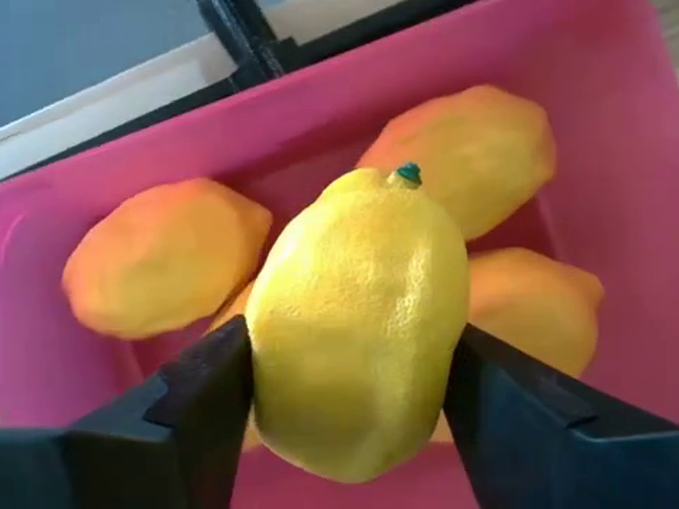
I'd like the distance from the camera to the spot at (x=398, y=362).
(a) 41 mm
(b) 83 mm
b
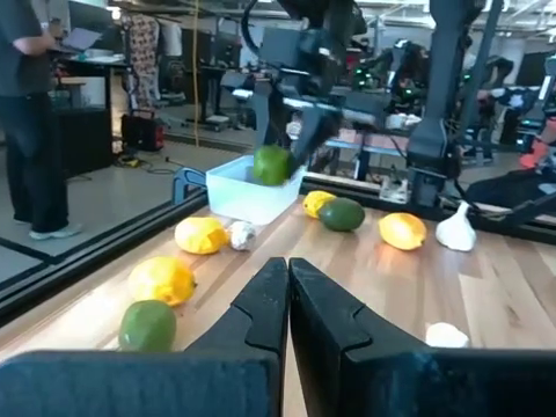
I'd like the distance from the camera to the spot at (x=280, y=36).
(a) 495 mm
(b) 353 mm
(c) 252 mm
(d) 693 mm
b
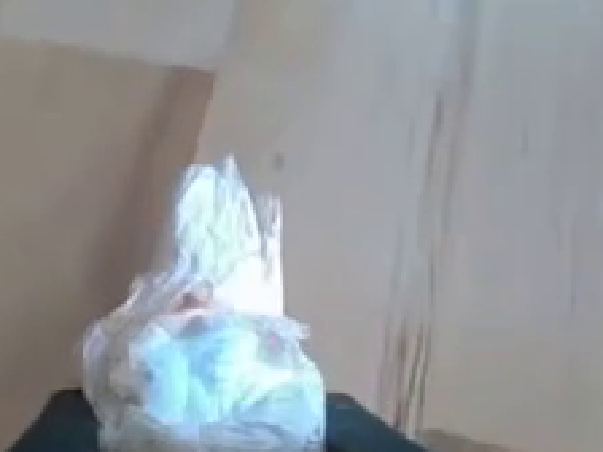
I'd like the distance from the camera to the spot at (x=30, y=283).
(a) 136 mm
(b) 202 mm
a
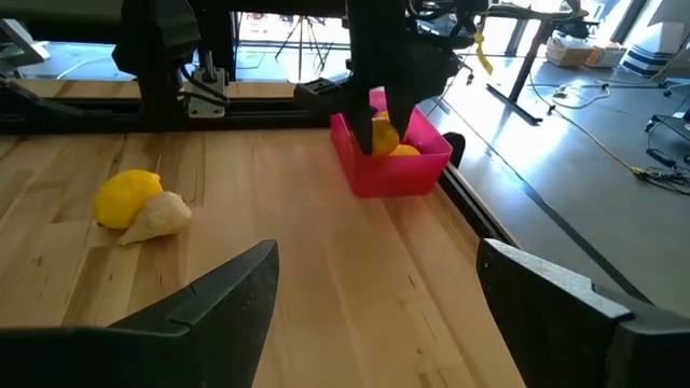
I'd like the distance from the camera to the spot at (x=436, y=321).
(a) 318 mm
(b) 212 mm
a
